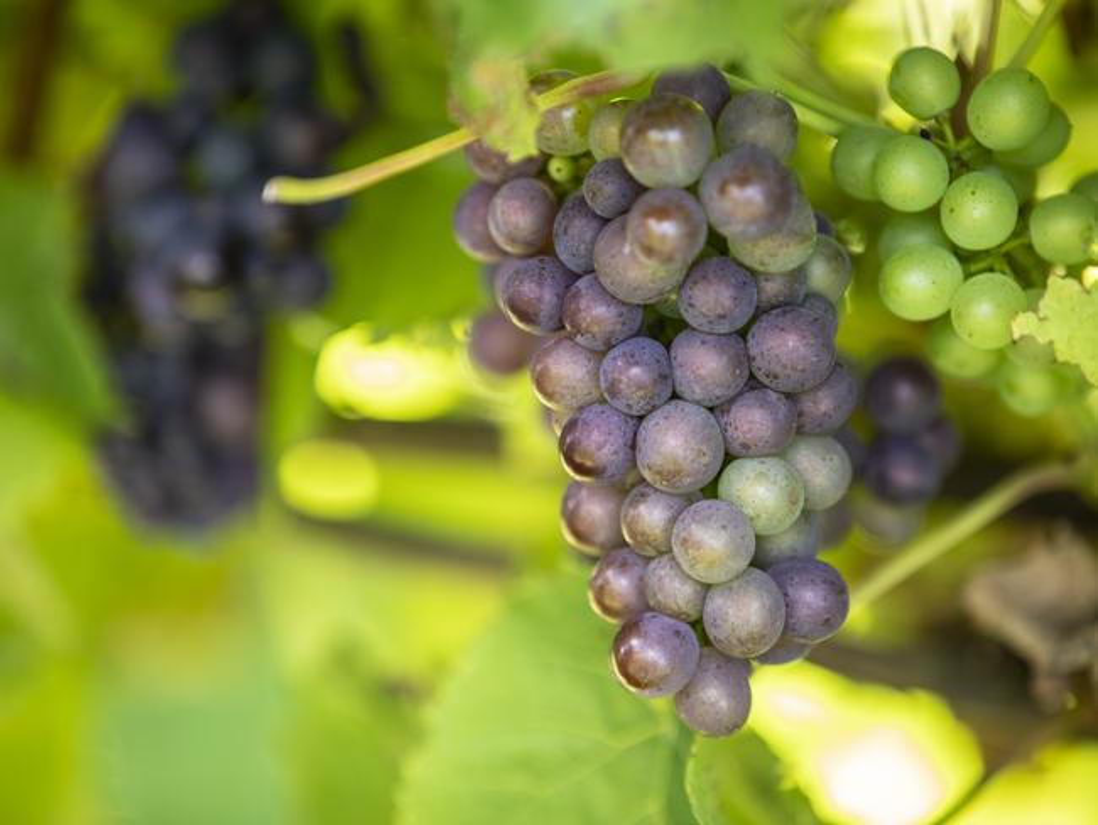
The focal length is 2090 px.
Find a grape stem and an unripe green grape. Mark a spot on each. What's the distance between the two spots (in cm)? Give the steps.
Grape stem: pixel (433, 146), depth: about 36.6 cm
Unripe green grape: pixel (987, 310), depth: about 36.6 cm
Difference in the image plane: about 10.1 cm
Depth difference = 36.6 - 36.6 = 0.0 cm
Straight-line distance = sqrt(difference in the image plane^2 + depth difference^2) = sqrt(10.1^2 + 0.0^2) = 10.1 cm
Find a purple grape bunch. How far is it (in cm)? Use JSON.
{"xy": [678, 376], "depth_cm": 35.3}
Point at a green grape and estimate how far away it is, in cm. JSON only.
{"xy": [1009, 109], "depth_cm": 36.1}
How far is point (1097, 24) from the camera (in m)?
0.482
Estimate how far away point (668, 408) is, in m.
0.352
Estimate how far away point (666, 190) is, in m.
0.337
